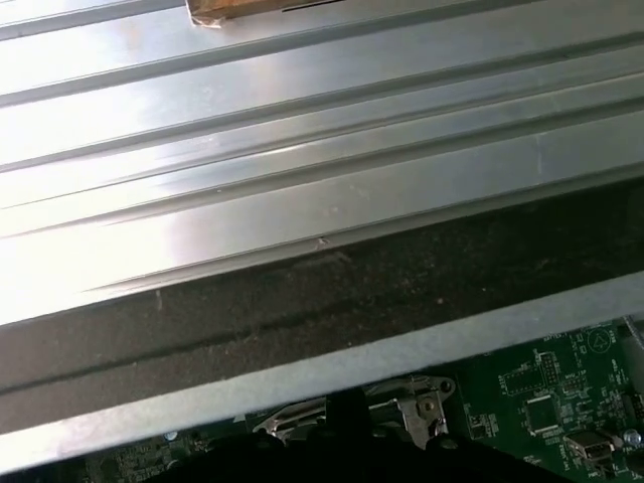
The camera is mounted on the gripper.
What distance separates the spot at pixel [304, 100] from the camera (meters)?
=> 0.232 m.
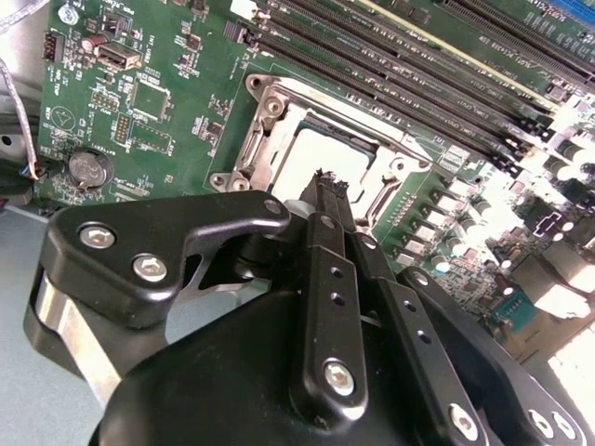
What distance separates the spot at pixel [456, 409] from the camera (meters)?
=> 0.068 m.
